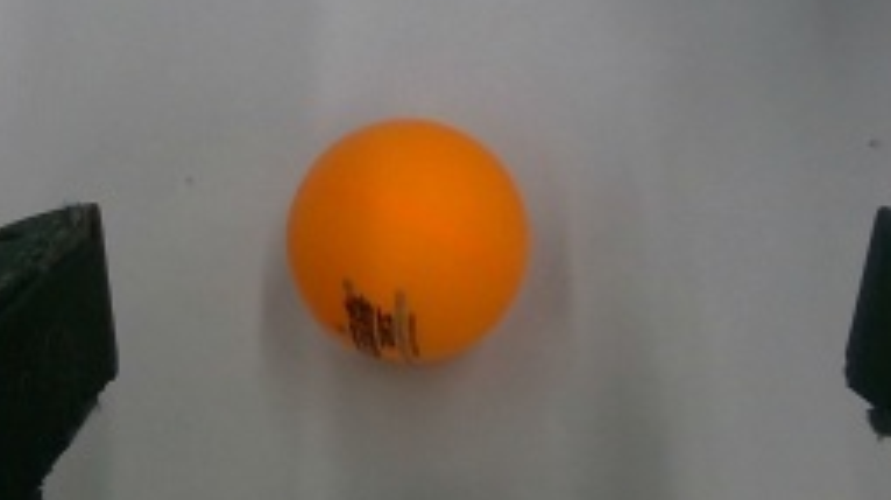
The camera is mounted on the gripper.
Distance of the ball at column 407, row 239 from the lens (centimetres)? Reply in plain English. In this image, the depth of the ball at column 407, row 239 is roughly 11 centimetres.
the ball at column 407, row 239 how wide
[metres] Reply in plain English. A grasp on the ball at column 407, row 239 requires a jaw opening of about 0.04 metres.
